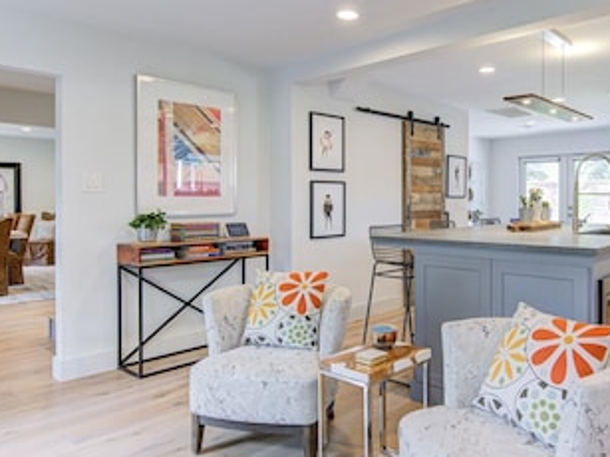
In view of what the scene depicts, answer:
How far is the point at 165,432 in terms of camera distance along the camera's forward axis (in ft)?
9.79

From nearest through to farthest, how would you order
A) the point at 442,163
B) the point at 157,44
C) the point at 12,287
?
1. the point at 157,44
2. the point at 442,163
3. the point at 12,287

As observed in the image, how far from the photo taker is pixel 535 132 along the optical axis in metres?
9.02

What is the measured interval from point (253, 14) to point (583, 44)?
247 centimetres

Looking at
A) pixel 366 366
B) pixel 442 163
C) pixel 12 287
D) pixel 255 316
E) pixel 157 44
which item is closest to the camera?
pixel 366 366

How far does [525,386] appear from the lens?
1.73 meters

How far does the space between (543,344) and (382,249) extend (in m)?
2.66

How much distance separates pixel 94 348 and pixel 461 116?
16.3 feet

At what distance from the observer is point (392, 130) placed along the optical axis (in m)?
5.75

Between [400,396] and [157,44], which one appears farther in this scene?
[157,44]

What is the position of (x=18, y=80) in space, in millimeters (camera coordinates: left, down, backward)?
(2514, -1351, -5186)

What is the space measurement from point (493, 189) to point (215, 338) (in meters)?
8.36

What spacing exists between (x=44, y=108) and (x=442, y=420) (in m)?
5.51

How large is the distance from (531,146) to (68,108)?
8051 millimetres

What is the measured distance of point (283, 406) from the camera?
2.48 m

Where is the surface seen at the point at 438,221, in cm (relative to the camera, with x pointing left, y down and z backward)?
(-161, -9, -620)

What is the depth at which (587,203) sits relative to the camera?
8800 millimetres

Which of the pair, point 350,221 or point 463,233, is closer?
point 463,233

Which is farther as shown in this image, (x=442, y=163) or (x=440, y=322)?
(x=442, y=163)

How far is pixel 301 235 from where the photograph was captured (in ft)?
16.0

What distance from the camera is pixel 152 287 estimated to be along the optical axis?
4.27 m

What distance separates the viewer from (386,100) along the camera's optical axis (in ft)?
18.6

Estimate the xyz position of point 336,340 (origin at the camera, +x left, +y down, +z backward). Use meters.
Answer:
(-0.18, 0.56, -2.74)
